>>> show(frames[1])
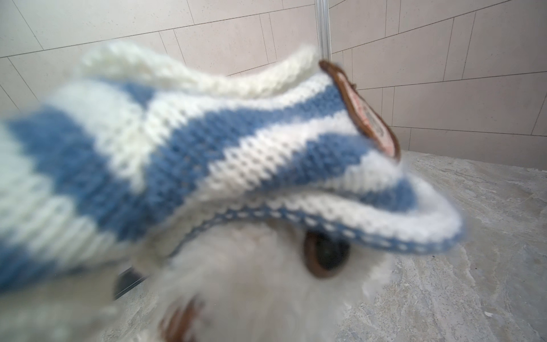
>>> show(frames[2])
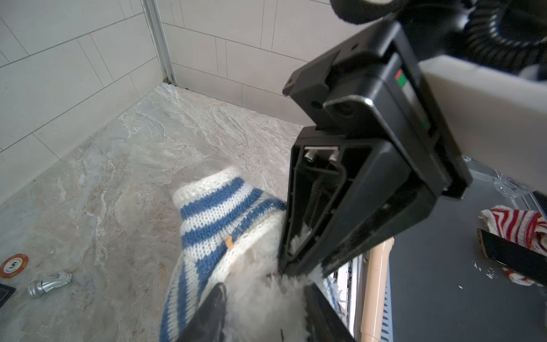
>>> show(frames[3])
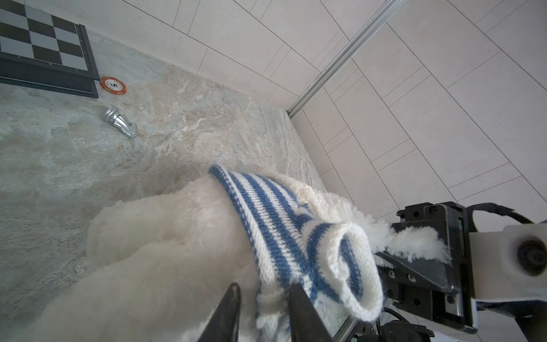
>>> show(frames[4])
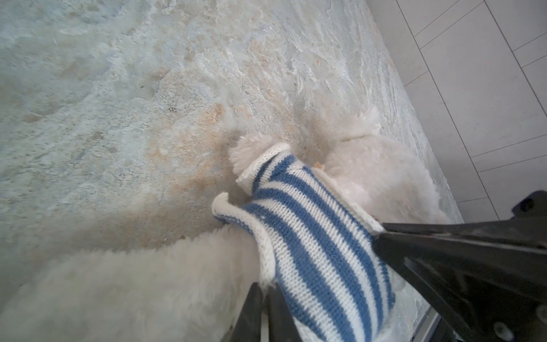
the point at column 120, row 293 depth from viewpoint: 11.8cm
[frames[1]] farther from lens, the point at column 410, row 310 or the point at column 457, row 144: the point at column 457, row 144
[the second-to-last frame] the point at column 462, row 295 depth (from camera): 16.1cm
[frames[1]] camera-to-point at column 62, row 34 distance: 41.6cm
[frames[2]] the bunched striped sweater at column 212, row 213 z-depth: 10.7cm
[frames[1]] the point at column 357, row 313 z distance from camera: 26.8cm
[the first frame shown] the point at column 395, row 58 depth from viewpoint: 58.1cm
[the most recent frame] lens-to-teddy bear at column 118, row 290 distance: 11.8cm
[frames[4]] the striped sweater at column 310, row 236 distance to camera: 10.4cm
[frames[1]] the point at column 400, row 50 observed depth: 56.3cm
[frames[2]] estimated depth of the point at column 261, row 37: 59.0cm
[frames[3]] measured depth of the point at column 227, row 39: 54.1cm
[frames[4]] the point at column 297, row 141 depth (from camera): 24.6cm
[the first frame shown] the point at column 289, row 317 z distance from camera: 5.1cm
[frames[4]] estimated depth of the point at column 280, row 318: 6.8cm
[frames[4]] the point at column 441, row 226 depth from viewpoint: 10.2cm
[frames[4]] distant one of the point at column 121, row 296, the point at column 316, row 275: the point at column 121, row 296
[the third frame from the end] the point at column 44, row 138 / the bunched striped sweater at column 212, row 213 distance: 65.3cm
